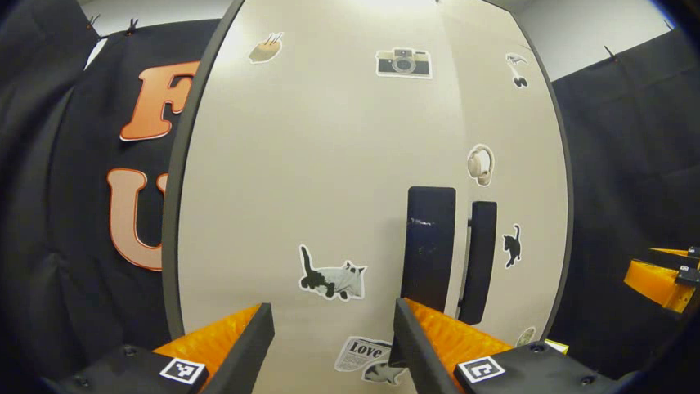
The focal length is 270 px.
Which is closer to the camera if you compare the surface at column 125, row 183 and the surface at column 200, row 24?
The surface at column 125, row 183 is nearer.
Say the depth of the surface at column 133, row 90.
The camera is 61.5 centimeters from the surface at column 133, row 90.
From where the camera sits, does the surface at column 188, row 58 lie nearer than the surface at column 130, row 212? Write 1 for yes and 0 for no.
0
Camera-to-surface at column 516, row 31 range?
The surface at column 516, row 31 sits about 35.3 centimeters away.
Could you check if the surface at column 139, row 201 is closer to the camera than 140 centimeters? Write 1 for yes and 0 for no.
1
How far do you reckon the surface at column 130, row 212 is from the surface at column 188, row 58?
About 65.9 centimeters, straight-line.
How distant is the surface at column 516, row 31 from the surface at column 200, row 24?
roughly 111.4 centimeters
